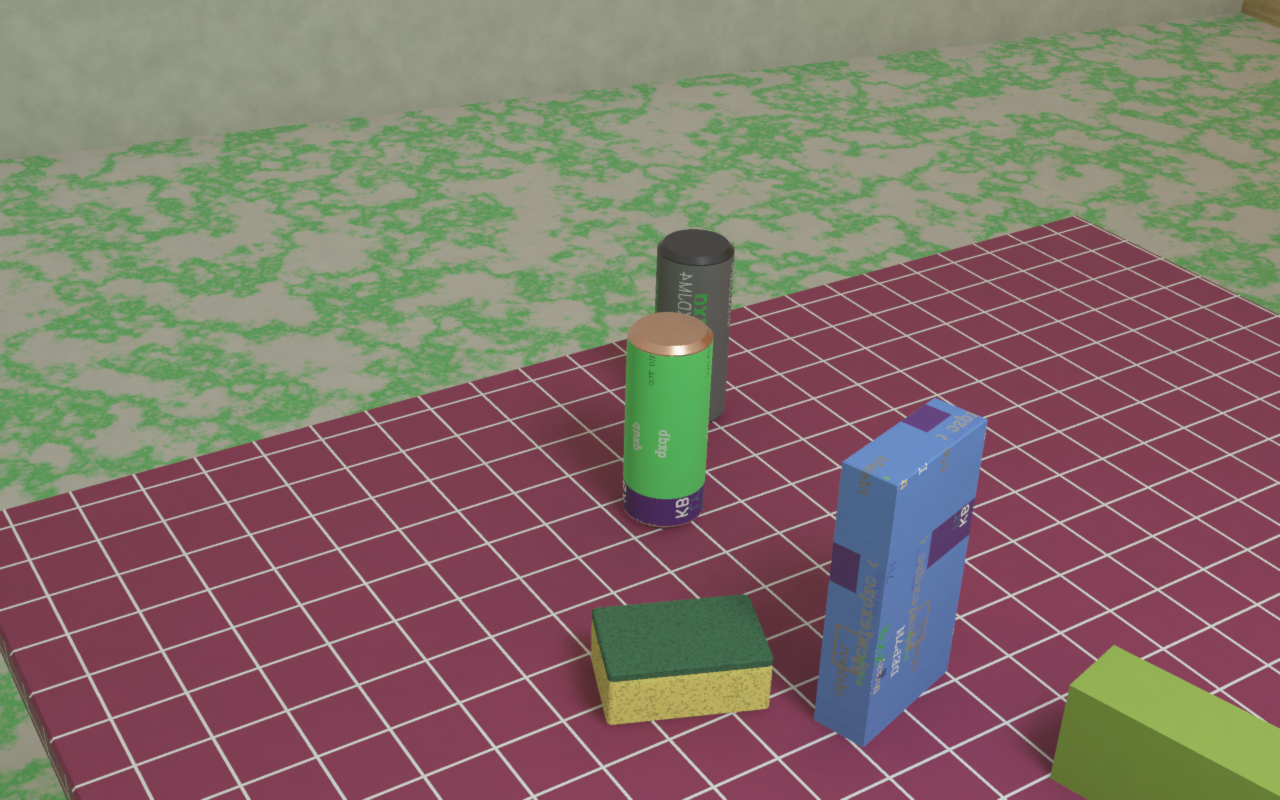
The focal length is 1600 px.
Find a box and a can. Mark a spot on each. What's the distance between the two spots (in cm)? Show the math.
Box: at (897, 567), depth ≈ 81.1 cm
Can: at (666, 419), depth ≈ 98.7 cm
Offset across the image ≈ 13.5 cm
Depth offset = 98.7 - 81.1 = 17.6 cm
Total distance = √(offset across the image² + depth offset²) = √(13.5² + 17.6²) = 22.2 cm
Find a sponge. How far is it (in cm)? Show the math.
Position in the image: (680, 659)
Edge pixels: (593, 667), (769, 649)
Size in the image = √((769 - 593)² + (667 - 649)²) = 177 px
True size ≈ 9.7 cm
Depth = focal length × true size / size in the image = 1600 × 9.7 / 177 = 87.7 cm
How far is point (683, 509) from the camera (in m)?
1.025
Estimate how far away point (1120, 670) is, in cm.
82.6
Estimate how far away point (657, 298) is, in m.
1.107
